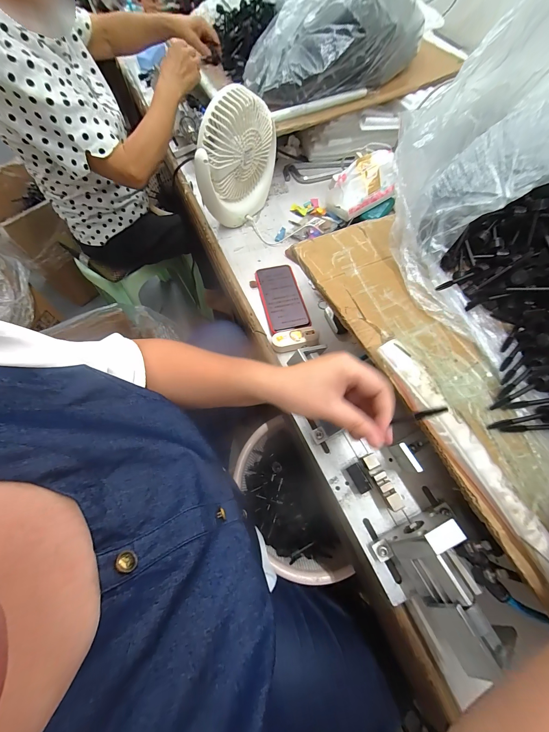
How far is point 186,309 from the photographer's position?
1642 millimetres

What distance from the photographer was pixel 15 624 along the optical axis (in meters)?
0.143

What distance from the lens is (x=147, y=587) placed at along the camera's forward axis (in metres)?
0.179

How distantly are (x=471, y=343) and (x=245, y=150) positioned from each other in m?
0.509

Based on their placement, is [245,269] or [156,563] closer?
[156,563]

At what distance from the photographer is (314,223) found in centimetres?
60.5

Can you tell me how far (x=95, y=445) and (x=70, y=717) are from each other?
139 mm

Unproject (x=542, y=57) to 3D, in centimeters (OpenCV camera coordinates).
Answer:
(32.1, -36.9, 31.4)

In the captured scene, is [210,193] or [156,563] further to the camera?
[210,193]

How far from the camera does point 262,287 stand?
0.531m

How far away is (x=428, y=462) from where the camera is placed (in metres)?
0.353

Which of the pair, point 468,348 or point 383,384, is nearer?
point 383,384

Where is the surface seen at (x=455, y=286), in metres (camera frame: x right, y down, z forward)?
(0.252, -0.111, 0.366)

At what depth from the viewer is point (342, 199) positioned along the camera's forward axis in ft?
1.884

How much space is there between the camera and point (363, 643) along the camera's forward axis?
1.438 feet

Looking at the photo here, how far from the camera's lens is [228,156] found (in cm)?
48.2

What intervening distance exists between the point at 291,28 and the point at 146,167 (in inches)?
16.27

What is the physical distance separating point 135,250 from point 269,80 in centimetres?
56.4

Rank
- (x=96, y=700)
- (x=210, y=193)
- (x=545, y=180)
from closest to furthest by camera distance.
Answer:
(x=96, y=700), (x=545, y=180), (x=210, y=193)

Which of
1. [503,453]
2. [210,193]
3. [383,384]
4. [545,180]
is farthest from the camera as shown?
[210,193]

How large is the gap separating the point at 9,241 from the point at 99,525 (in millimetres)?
1338

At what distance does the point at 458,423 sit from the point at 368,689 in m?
0.462

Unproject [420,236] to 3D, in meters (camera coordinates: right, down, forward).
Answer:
(0.203, -0.180, 0.366)
